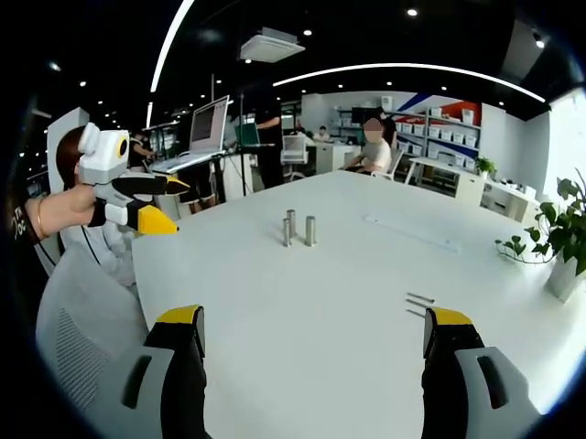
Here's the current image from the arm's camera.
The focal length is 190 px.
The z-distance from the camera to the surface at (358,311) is 26 centimetres.
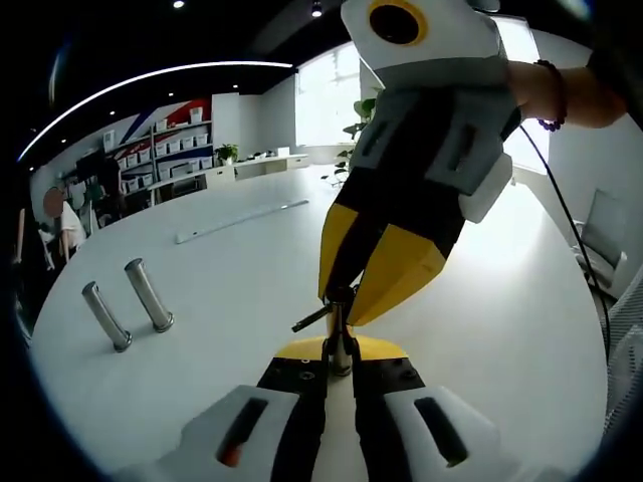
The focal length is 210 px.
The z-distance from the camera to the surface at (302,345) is 9 centimetres.
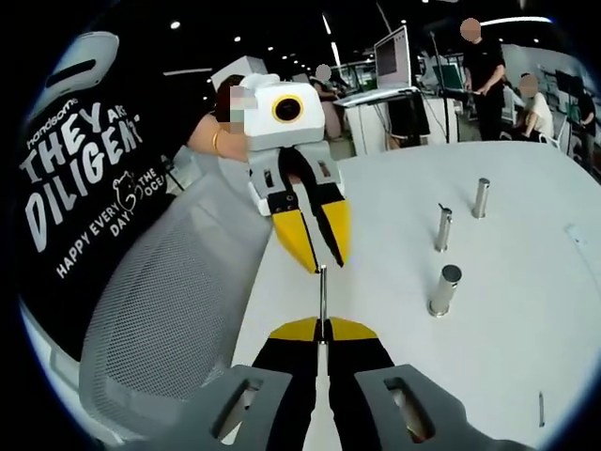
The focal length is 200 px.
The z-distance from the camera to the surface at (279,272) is 29 centimetres.
